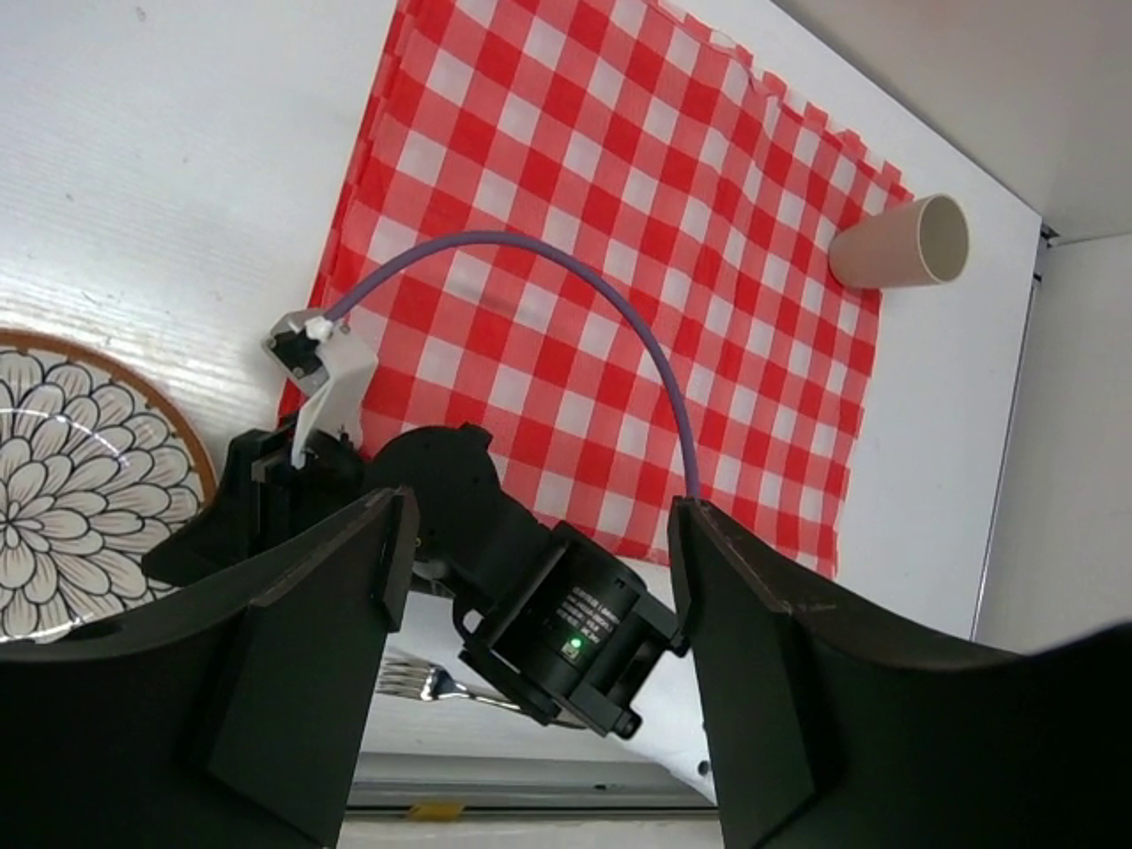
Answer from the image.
Q1. The plate at <103, 467> and the cloth at <611, 131>: distance? No need to be exact. Answer in a sentence.
A1. The distance is about 43 cm.

Q2. check: width of the beige cup at <917, 243> < 10 cm?
A2. Yes.

Q3. Say which is more distant from the camera: the fork at <414, 680> or the plate at <103, 467>. Answer in a sentence.
A3. I think the fork.

Q4. What's the depth to the beige cup at <917, 243>? No need to be exact. Answer in a sentence.
A4. It's about 59 cm away.

